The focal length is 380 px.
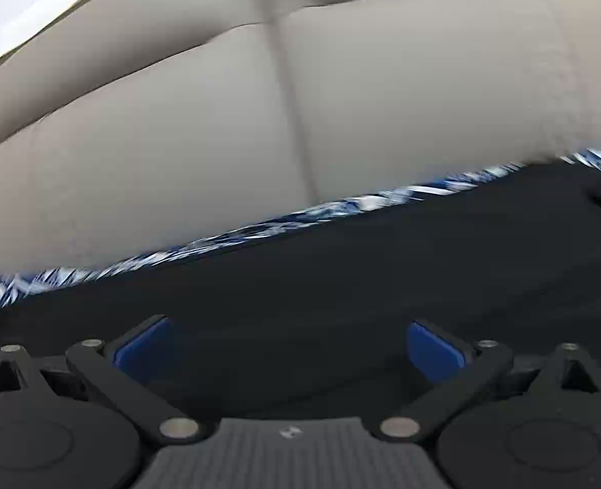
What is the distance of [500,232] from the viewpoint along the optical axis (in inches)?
10.85

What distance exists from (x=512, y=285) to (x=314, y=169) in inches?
9.87

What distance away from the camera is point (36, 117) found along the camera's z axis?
430mm

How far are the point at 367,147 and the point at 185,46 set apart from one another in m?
0.256

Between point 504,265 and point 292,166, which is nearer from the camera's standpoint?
point 504,265

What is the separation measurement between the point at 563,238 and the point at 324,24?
330 mm

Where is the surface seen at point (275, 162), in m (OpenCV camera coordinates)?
(-0.027, -0.088, 0.403)

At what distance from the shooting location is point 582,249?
0.227 metres

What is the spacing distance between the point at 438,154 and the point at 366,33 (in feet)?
0.509

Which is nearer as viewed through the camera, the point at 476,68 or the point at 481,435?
the point at 481,435

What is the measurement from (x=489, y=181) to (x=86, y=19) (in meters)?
0.541

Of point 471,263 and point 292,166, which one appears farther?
point 292,166

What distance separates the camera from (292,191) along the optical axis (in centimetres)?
41.3

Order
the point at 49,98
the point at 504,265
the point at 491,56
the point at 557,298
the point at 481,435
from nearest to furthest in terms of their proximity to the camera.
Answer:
the point at 481,435, the point at 557,298, the point at 504,265, the point at 491,56, the point at 49,98

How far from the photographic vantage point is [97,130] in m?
0.399

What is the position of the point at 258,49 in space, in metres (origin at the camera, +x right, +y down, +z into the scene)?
(-0.048, -0.225, 0.397)

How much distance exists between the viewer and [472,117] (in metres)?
0.370

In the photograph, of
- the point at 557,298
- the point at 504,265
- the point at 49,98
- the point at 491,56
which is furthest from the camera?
the point at 49,98

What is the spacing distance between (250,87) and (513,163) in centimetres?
31.4

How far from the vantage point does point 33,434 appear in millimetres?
47

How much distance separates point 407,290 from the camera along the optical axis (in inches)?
9.76

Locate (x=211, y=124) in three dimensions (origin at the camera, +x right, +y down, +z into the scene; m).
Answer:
(-0.098, -0.131, 0.394)

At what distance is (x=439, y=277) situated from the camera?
0.252 meters
